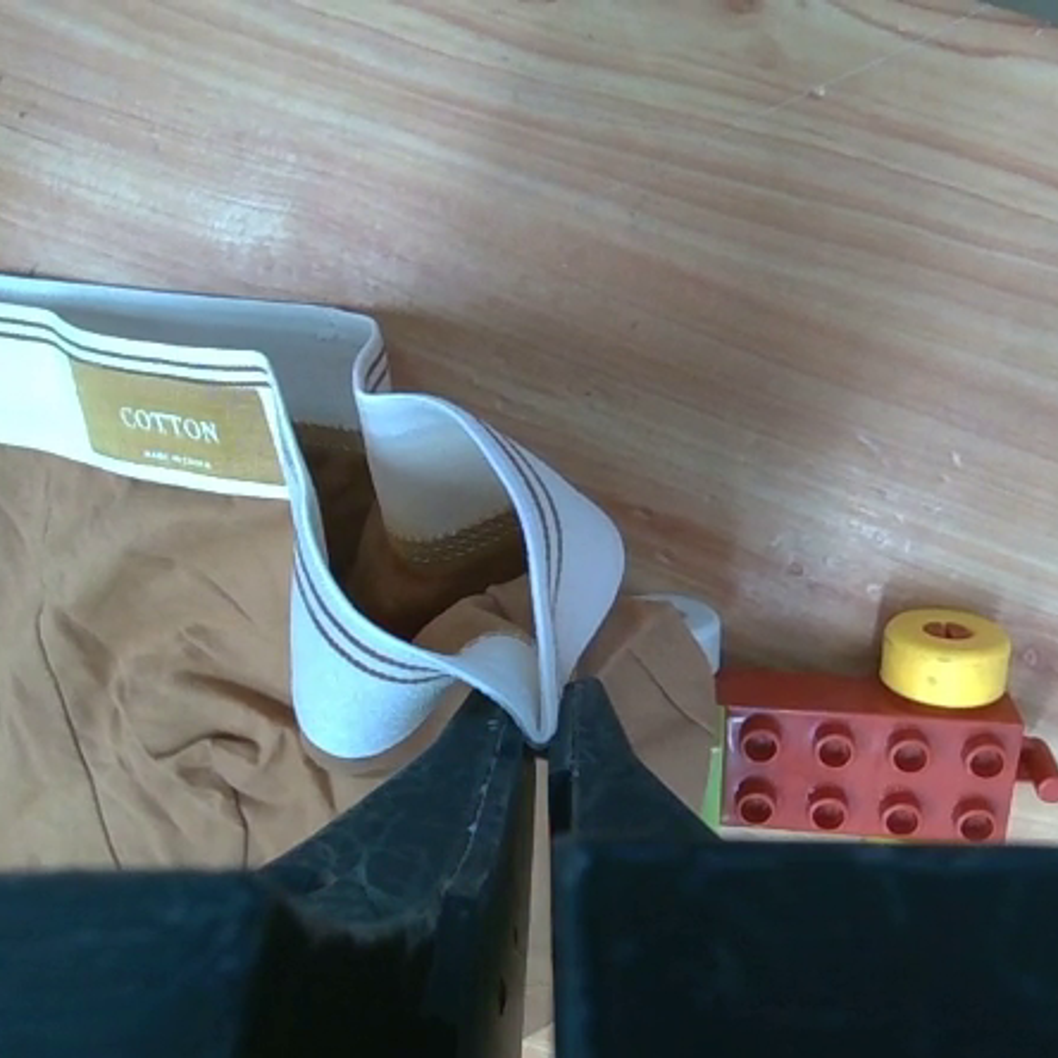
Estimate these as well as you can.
width of the yellow knob in scene: 3 centimeters
further back: the brown cloth or the yellow knob: The brown cloth
